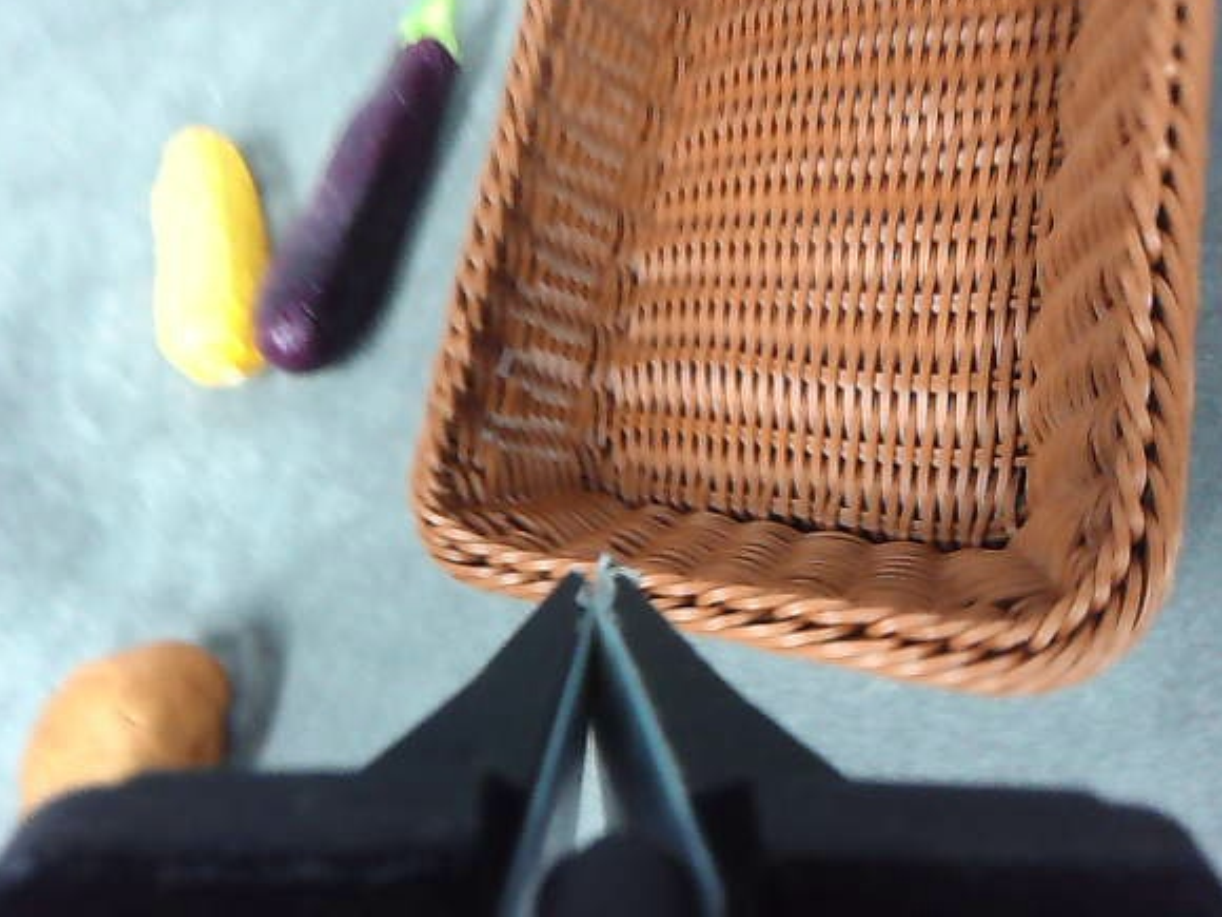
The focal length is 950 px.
Looking at this picture, how long is the dark purple eggplant, in mm? A rough figure will do. Number only.
149
The dark purple eggplant — how wide is it in reality, in mm? A rough figure will do. Number only.
40
What's the camera's distance to the tan potato, in mm? A rough figure will do. Number only.
324
Which of these two is further from the camera: the basket, the yellow vegetable @ (203, 201)?
yellow vegetable
